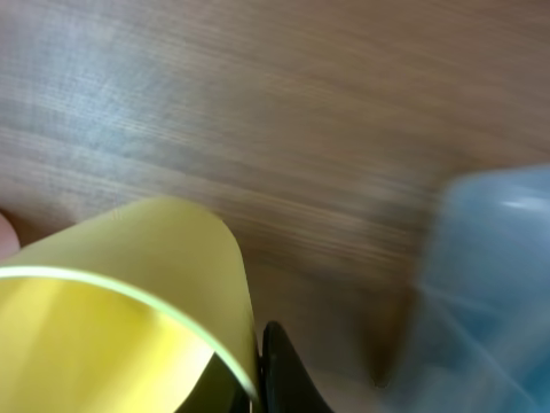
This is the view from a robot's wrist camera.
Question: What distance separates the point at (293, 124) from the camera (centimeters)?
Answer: 20.1 centimetres

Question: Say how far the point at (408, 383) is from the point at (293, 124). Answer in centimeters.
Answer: 16.6 centimetres

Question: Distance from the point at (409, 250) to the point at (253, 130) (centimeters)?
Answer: 11.1 centimetres

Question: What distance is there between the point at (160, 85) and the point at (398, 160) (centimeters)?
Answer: 13.4 centimetres

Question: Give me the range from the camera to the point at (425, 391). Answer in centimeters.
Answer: 22.4 centimetres

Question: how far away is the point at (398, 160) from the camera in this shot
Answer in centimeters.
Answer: 20.8 centimetres

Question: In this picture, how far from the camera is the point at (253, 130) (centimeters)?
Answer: 20.0 centimetres

